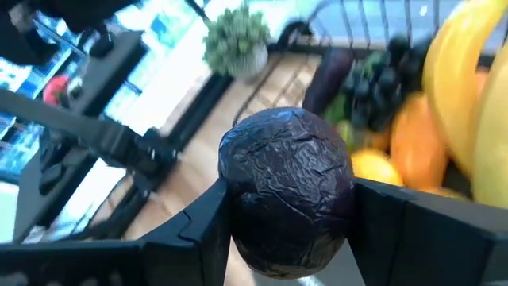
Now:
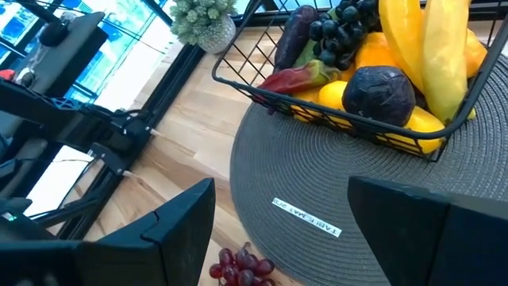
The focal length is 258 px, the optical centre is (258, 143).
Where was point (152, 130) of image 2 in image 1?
[178, 154]
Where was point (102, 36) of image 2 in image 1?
[143, 51]
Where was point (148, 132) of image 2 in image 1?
[174, 155]
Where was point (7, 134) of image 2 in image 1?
[57, 139]
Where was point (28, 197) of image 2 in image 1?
[70, 199]
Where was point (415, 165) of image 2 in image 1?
hidden
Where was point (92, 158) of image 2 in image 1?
[124, 173]
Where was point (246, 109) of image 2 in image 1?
hidden
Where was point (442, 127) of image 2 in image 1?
hidden
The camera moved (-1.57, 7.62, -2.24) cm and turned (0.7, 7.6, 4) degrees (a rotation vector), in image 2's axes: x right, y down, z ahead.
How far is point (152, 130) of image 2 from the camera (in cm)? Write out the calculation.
In image 1: (178, 154)
Lens distortion: small
Corrected for the turn = (178, 154) rotated by (-0.7, -7.6, -4) degrees = (140, 165)
Shift in y = 165 - 130 = 35 px
Pixels from centre = 165 - 143 = 22 px
Depth = (focal length × move down - pixels from centre × move ahead) / shift = (258 × 7.62 - 22 × (-2.24)) / 35 = (1965.96 - (-49.28)) / 35 = 2015.24 / 35 = 57.6 cm
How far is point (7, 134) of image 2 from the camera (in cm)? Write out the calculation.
In image 1: (57, 139)
Lens distortion: small
Corrected for the turn = (57, 139) rotated by (-0.7, -7.6, -4) degrees = (-4, 159)
Shift in y = 159 - 134 = 25 px
Pixels from centre = 159 - 143 = 16 px
Depth = (focal length × move down - pixels from centre × move ahead) / shift = (258 × 7.62 - 16 × (-2.24)) / 25 = (1965.96 - (-35.84)) / 25 = 2001.8 / 25 = 80.1 cm
